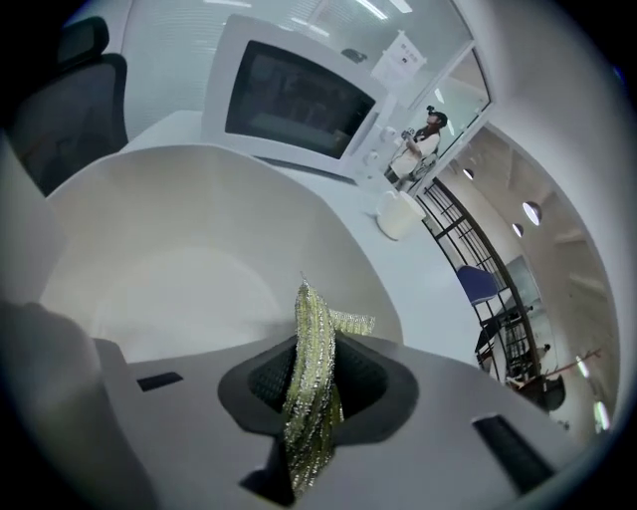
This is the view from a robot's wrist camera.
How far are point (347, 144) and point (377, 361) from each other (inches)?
15.4
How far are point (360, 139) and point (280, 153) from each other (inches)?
7.4
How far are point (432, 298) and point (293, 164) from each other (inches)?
17.2
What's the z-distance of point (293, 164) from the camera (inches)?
13.0
